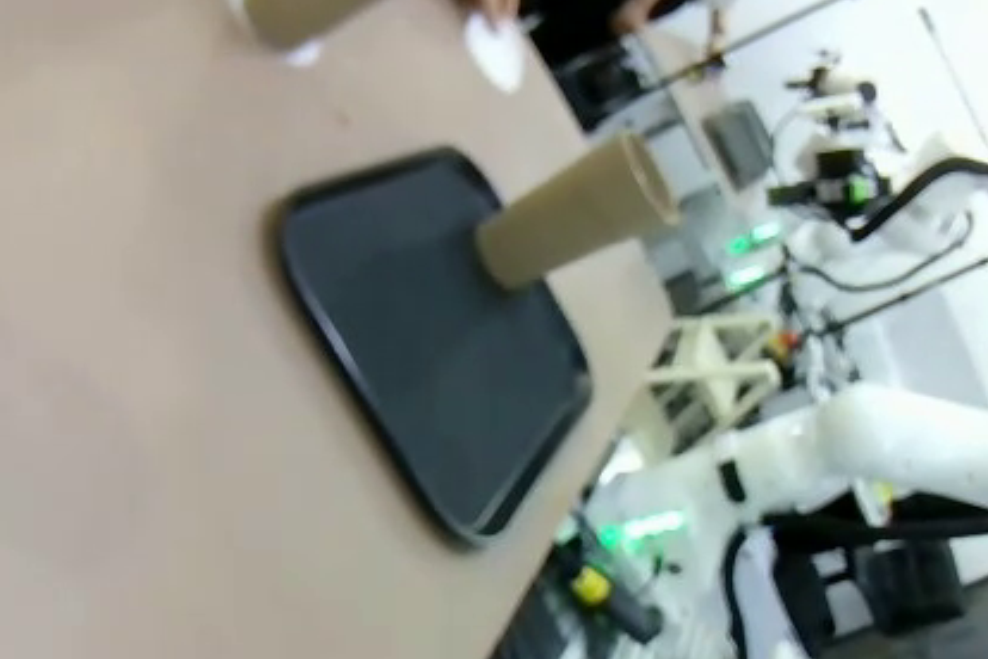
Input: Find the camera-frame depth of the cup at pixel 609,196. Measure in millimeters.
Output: It's 671 millimeters away.
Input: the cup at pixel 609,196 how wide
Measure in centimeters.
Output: Something like 6.9 centimeters.
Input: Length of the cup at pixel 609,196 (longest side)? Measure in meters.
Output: It measures roughly 0.171 meters.
